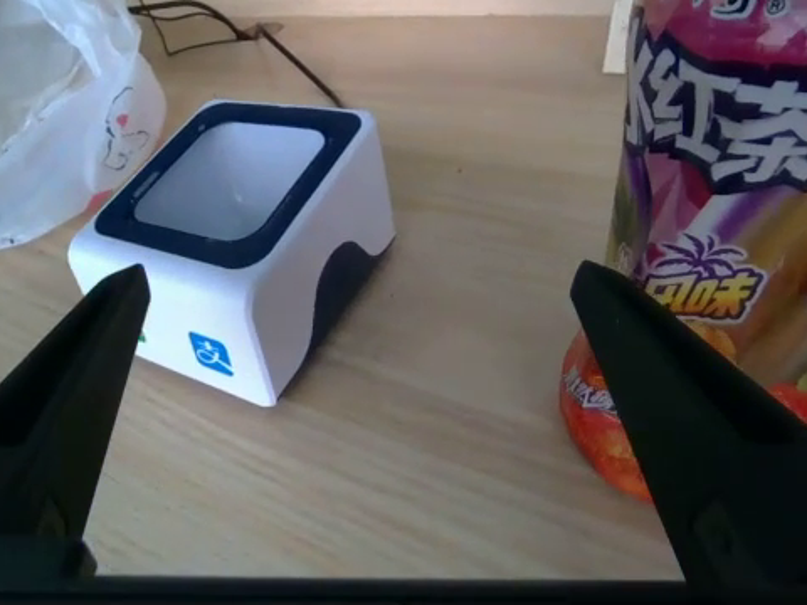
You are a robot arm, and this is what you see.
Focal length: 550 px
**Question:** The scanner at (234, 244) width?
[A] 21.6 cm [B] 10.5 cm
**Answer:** B

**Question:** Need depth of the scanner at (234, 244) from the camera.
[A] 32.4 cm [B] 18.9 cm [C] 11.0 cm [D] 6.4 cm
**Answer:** B

